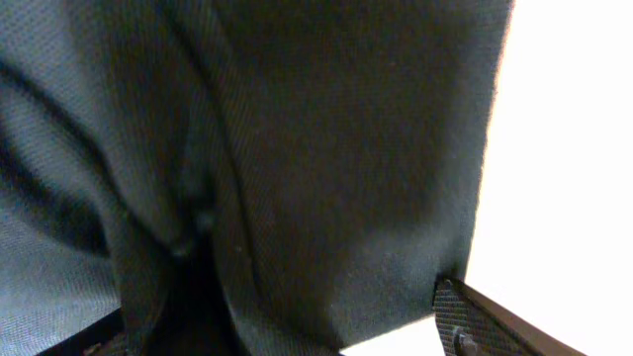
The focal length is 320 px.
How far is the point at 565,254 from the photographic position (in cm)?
10.1

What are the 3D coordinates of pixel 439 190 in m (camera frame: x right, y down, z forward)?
(0.035, 0.004, 0.090)

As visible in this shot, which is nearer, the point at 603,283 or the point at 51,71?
the point at 51,71

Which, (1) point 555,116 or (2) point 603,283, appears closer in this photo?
(1) point 555,116

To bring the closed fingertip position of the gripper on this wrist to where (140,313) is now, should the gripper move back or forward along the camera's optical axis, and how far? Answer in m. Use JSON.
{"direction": "back", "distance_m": 0.026}

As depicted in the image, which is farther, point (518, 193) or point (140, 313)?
point (518, 193)

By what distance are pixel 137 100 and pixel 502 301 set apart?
125mm

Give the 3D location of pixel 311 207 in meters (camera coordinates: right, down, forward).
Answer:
(-0.001, 0.008, 0.084)

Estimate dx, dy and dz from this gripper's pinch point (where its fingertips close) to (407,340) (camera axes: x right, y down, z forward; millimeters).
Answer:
(34, 24, 19)

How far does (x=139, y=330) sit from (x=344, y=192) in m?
0.055

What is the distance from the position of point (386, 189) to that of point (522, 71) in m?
0.044

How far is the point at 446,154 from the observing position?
3.41 inches

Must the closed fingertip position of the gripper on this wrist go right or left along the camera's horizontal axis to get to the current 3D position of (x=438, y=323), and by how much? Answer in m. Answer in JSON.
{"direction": "right", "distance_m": 0.037}

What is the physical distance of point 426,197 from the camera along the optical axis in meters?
0.089

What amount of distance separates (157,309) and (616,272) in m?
0.137

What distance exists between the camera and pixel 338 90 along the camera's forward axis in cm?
7.7

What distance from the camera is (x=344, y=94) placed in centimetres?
7.7

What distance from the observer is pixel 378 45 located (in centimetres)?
7.5

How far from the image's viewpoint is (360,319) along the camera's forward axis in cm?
10.1

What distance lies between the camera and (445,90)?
8.1 centimetres

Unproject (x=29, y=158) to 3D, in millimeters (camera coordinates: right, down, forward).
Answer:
(-67, -4, 75)

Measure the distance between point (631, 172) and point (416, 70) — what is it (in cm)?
6.9

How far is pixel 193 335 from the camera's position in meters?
0.071

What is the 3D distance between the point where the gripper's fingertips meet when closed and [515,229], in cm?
6.5

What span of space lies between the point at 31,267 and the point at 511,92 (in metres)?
0.132
